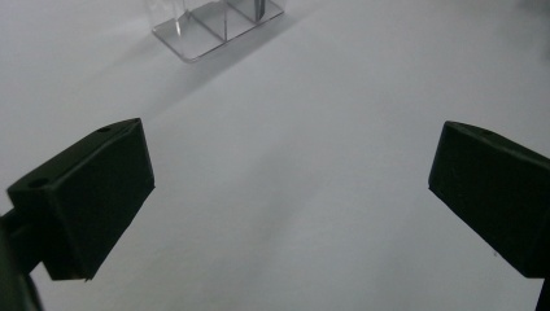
Input: I'd like the distance from the camera to the spot at pixel (x=139, y=143).
1: 9 millimeters
2: 39 millimeters
3: 19 millimeters
4: 81 millimeters
Output: 4
Input: Give the range difference of the spot at pixel (x=450, y=214) relative to the spot at pixel (x=489, y=228).
1: 64 millimeters
2: 272 millimeters
3: 562 millimeters
4: 132 millimeters
Output: 4
Input: Order the spot at pixel (x=29, y=42) and the spot at pixel (x=226, y=276) by distance to the camera: which is closest?
1: the spot at pixel (x=226, y=276)
2: the spot at pixel (x=29, y=42)
Output: 1
Input: How far away from the viewer does the spot at pixel (x=118, y=211) sit?
1: 142 millimeters
2: 282 millimeters
3: 71 millimeters
Output: 3
